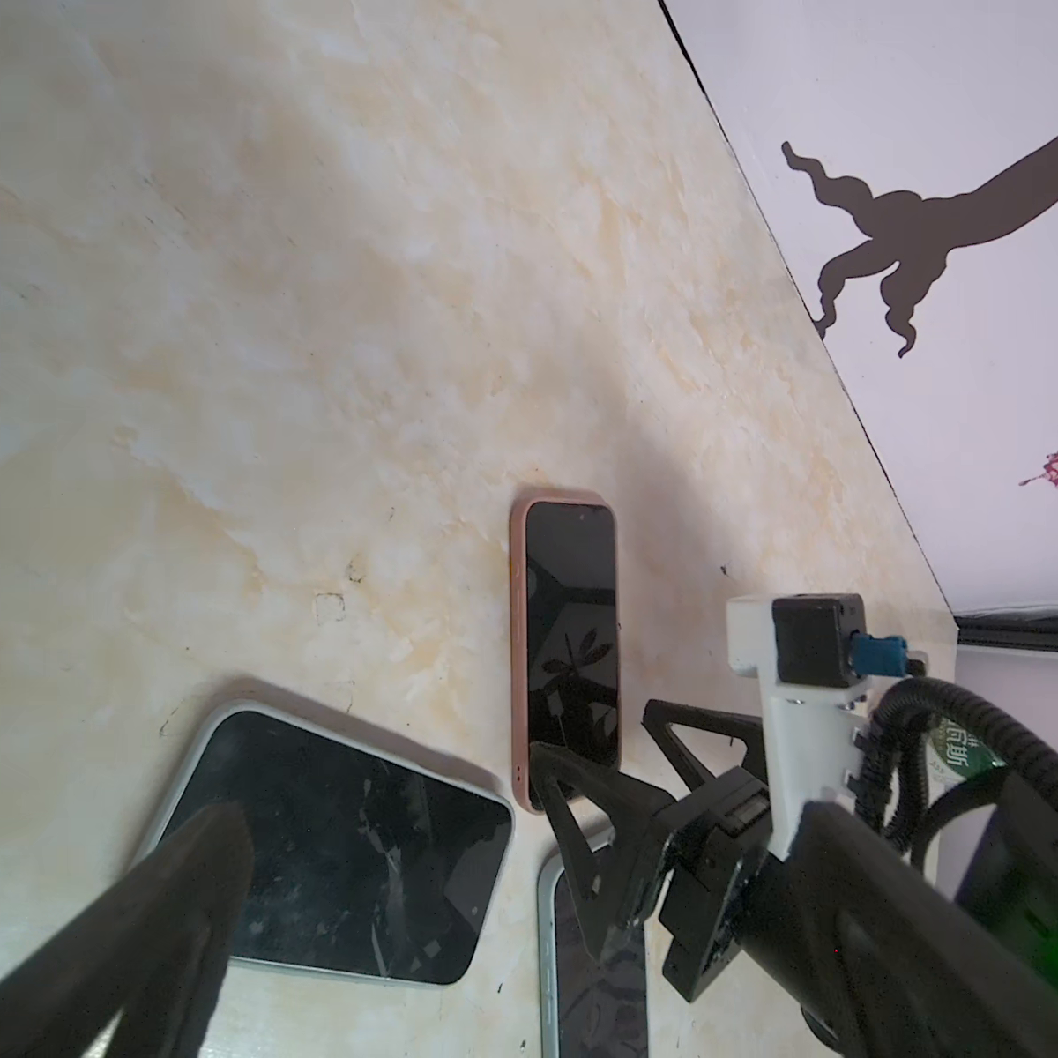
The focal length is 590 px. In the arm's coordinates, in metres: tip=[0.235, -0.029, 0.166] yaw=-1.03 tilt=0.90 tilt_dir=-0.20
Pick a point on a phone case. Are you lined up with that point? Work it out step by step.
Phone case: pixel (529, 497)
Going straight down, the gripper lands at: (240, 714)
Gap right in the image ≈ 0.142 m
Gap up in the image ≈ 0.087 m
Image right, in the arm's axes = (cos(yaw), sin(yaw)) = (cos(-1.03), sin(-1.03)) = (0.515, -0.857)
Image up, in the arm's axes = (-sin(yaw), cos(yaw)) = (0.857, 0.515)
Move = gap right * image right + gap up * image up = 0.142 * (0.515, -0.857) + 0.087 * (0.857, 0.515) = (0.148, -0.077) m
New position = tip + move = (0.235, -0.029) + (0.148, -0.077) = (0.383, -0.106) m
Distance to move = sqrt(0.148^2 + (-0.077)^2) = 0.167 m
Lined up (within 0.02 m)? 0.167 >= 0.02, so no
